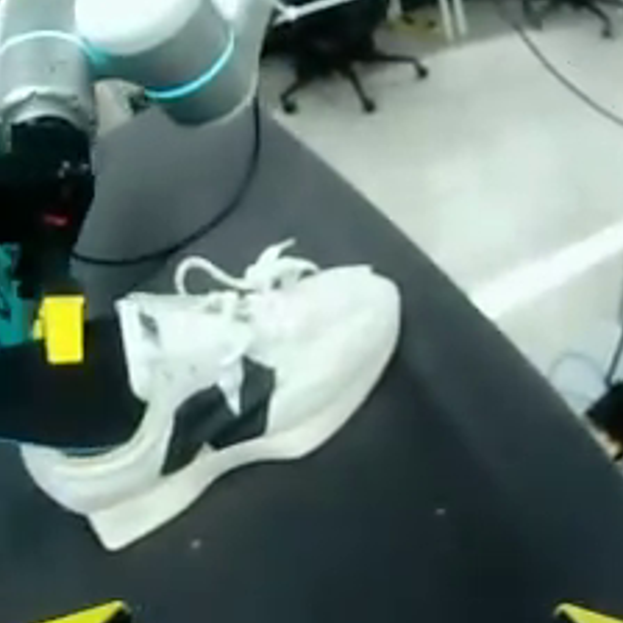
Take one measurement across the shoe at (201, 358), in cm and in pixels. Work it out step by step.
True size: about 12.8 cm
Endpoints: (170, 296), (253, 463)
Apparent size = sqrt((253 - 170)^2 + (463 - 296)^2) = 186 px
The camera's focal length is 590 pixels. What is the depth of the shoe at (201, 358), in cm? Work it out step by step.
Depth = focal length * true size / apparent size = 590 * 12.8 / 186 = 40.6 cm
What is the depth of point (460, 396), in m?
0.410
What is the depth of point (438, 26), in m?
2.855
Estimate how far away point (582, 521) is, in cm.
33.4
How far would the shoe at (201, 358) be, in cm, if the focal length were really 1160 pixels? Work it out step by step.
Depth = focal length * true size / apparent size = 1160 * 12.8 / 186 = 79.8 cm
